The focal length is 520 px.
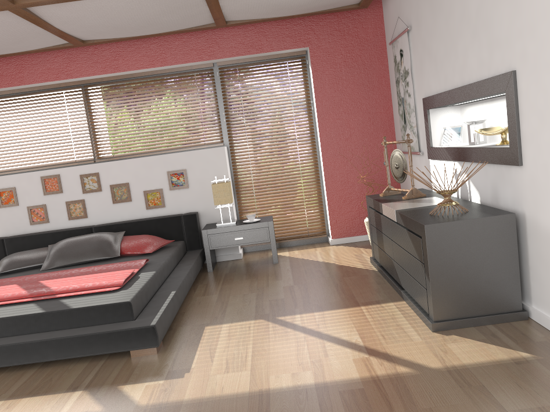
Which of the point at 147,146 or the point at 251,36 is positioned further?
the point at 147,146

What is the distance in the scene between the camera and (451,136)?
13.5ft

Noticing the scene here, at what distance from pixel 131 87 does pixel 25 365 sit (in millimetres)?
3276

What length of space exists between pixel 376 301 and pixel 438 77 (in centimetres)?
177

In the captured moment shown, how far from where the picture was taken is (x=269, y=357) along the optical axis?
2.82 meters

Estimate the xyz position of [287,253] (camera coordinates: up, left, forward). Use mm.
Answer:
(-505, -134, 5424)

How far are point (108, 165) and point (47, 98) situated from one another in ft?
3.39

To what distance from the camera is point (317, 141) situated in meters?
5.67

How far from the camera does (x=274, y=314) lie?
3.54 meters

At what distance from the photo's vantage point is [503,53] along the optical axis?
2867 millimetres

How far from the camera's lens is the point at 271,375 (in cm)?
260

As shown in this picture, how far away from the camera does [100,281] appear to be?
11.9ft

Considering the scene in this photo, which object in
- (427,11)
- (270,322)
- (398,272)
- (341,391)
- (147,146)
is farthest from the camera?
(147,146)

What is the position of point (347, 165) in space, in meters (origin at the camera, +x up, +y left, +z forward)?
(0.43, -0.77, 5.49)

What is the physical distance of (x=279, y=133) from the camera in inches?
221

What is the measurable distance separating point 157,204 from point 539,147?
380 cm

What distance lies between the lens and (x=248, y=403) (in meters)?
2.35

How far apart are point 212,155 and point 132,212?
1.04 m

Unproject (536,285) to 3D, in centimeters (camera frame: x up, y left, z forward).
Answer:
(-44, -143, 282)

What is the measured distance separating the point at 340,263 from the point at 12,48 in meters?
3.61

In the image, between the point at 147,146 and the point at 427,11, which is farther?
the point at 147,146

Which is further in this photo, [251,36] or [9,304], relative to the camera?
[251,36]

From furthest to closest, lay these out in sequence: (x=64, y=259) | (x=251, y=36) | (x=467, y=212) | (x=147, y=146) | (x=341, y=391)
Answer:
(x=147, y=146)
(x=251, y=36)
(x=64, y=259)
(x=467, y=212)
(x=341, y=391)
